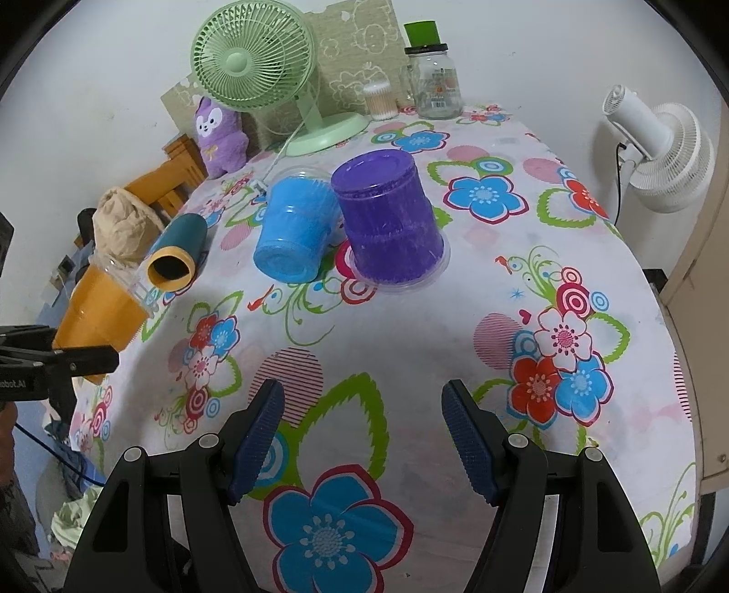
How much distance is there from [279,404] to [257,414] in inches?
0.84

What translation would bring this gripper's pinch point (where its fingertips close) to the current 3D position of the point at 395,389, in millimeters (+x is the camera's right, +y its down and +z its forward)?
(18, 8, 28)

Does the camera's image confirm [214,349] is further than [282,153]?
No

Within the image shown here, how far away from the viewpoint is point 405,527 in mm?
111

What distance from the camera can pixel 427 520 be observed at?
0.360 ft

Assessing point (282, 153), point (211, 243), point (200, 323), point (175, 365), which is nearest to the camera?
point (175, 365)

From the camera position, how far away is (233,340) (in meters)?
0.220

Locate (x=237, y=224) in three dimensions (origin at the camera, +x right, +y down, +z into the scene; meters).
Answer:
(-0.173, -0.122, 0.349)

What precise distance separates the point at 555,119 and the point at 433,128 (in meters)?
0.382

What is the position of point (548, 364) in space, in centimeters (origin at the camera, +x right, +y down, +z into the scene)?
(10.9, 3.1, 13.5)

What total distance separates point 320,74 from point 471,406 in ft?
2.143

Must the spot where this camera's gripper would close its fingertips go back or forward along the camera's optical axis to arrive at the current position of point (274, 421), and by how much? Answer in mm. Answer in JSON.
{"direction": "back", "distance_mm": 27}

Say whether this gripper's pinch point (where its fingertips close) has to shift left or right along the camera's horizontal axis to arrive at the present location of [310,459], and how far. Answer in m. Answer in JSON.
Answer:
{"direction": "left", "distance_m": 0.031}

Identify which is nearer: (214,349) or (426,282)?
(426,282)

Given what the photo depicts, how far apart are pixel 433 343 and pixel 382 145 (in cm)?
33.4

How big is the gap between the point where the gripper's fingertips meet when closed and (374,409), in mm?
33

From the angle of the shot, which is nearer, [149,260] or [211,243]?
[149,260]

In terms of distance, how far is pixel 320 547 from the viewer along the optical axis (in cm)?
11.2

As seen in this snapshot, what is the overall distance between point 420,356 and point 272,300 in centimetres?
13.6

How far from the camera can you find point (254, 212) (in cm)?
34.9

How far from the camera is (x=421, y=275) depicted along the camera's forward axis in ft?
0.618

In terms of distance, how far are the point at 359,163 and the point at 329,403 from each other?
152 millimetres

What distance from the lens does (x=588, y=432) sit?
0.105 m

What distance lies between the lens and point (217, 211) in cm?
41.7

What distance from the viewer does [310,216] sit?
0.674 feet

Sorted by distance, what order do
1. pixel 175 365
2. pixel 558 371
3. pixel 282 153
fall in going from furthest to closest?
pixel 282 153 > pixel 175 365 > pixel 558 371

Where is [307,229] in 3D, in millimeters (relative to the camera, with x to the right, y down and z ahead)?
(-41, -62, 203)
